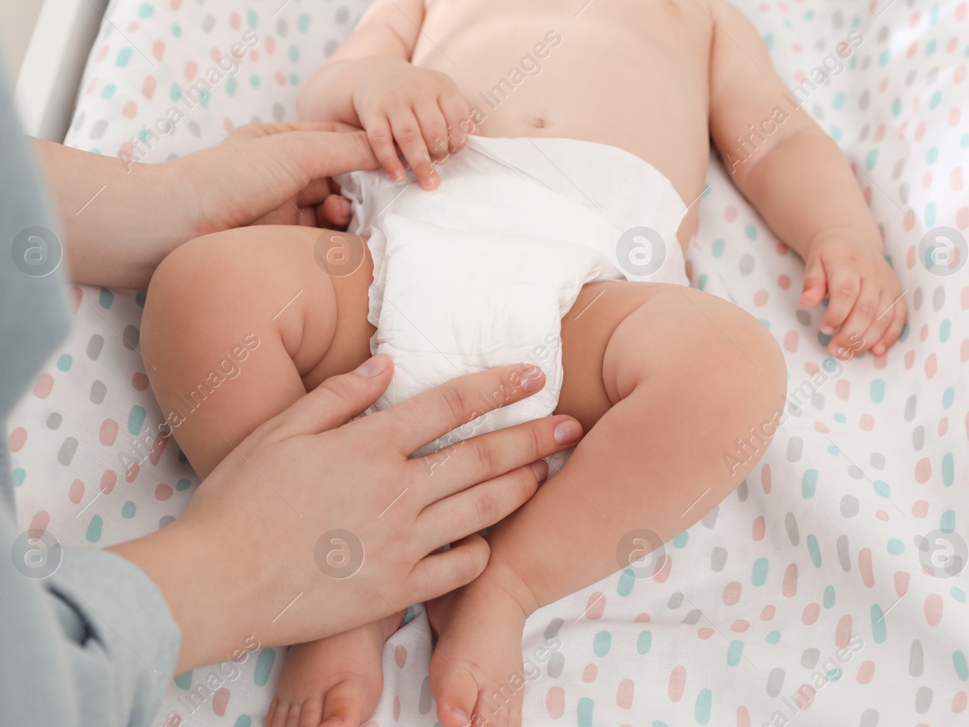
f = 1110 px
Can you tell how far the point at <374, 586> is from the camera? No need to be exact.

about 38 cm

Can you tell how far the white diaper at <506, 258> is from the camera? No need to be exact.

about 45 cm

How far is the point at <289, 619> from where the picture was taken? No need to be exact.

about 37 cm

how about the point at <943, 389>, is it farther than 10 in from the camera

yes

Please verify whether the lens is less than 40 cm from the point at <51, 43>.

no

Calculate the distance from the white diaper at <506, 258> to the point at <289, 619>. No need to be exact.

about 17 cm

